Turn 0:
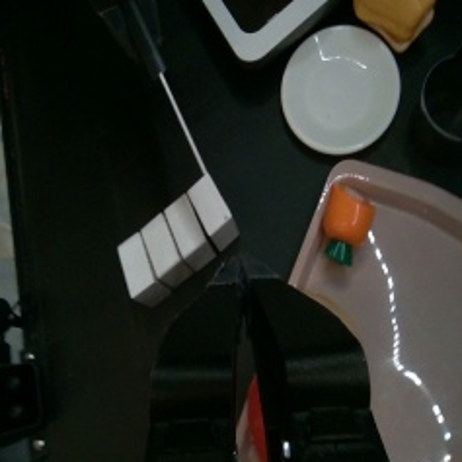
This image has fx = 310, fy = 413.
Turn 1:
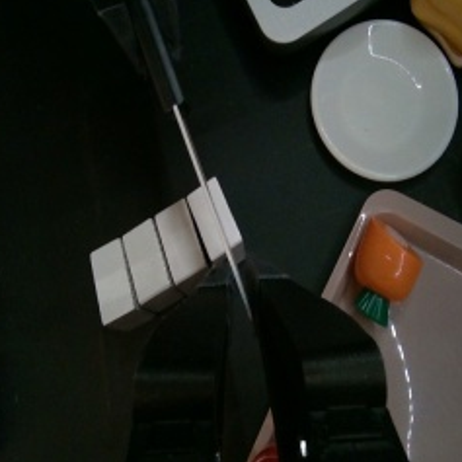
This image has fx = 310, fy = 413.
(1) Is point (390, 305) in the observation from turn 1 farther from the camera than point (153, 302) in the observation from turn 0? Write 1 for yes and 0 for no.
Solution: 0
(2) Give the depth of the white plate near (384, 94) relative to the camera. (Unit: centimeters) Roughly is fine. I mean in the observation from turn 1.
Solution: about 23 cm
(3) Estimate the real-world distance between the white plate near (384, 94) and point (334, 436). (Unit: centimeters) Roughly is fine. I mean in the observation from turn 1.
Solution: about 22 cm
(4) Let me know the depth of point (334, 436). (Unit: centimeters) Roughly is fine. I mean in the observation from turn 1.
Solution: about 7 cm
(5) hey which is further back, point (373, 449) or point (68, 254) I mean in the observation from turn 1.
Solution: point (68, 254)
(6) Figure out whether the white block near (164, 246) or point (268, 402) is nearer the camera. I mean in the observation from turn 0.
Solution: point (268, 402)
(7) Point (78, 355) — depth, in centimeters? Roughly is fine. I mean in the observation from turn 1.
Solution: about 21 cm
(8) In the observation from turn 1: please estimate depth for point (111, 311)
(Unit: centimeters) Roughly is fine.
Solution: about 19 cm
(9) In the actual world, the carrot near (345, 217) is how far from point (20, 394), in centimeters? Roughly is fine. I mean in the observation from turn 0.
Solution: about 29 cm
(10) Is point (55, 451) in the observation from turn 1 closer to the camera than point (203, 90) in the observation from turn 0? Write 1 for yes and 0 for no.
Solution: 1
